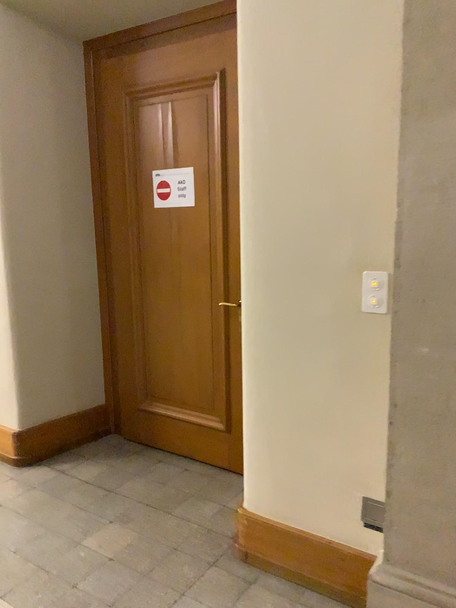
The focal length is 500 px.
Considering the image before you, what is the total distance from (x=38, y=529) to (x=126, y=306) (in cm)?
134

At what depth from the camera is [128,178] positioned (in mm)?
3025

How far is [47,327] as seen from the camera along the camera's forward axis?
3135 millimetres

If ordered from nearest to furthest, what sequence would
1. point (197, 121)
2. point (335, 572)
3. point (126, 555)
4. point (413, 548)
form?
point (413, 548) < point (335, 572) < point (126, 555) < point (197, 121)

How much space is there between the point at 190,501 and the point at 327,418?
108 centimetres

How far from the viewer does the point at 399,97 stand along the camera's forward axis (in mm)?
1517

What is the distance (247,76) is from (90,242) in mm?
1779

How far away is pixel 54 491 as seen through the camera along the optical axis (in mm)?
2723

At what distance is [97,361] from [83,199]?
108 cm

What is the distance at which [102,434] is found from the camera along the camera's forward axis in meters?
3.40

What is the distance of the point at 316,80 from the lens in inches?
68.6

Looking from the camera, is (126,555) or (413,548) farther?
(126,555)

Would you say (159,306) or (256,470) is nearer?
(256,470)

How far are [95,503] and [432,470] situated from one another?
5.74 ft

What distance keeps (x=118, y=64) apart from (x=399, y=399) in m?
2.47

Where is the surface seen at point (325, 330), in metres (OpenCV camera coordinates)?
(0.36, 0.12, 1.87)

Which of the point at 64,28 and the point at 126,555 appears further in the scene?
the point at 64,28

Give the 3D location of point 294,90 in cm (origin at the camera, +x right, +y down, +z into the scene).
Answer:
(24, -74, 179)

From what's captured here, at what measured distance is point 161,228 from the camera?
295 centimetres

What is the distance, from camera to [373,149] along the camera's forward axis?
5.45 ft

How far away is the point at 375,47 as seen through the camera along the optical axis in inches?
63.1

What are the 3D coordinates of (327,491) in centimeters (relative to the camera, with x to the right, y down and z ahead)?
(39, 75, 195)

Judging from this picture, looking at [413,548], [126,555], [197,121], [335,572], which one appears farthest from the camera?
[197,121]
